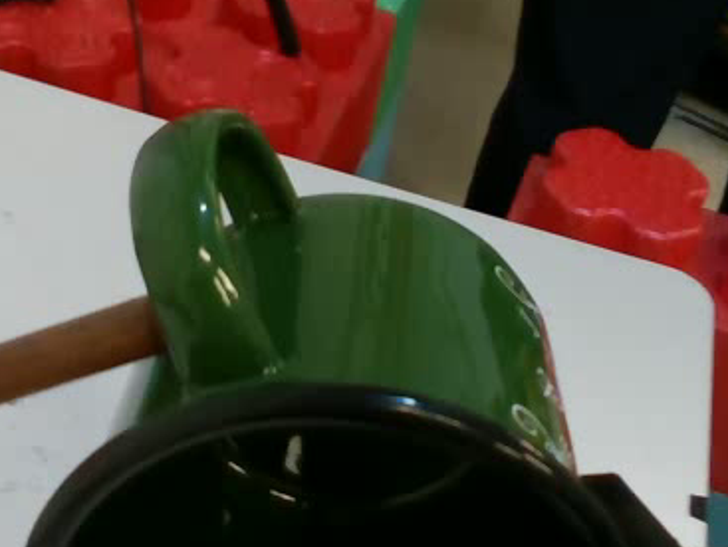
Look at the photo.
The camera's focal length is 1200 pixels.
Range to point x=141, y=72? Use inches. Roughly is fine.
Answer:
34
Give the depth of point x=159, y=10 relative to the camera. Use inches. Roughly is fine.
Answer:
39
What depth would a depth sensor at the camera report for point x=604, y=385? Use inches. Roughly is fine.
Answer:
25
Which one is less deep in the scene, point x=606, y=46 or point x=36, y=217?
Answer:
point x=36, y=217
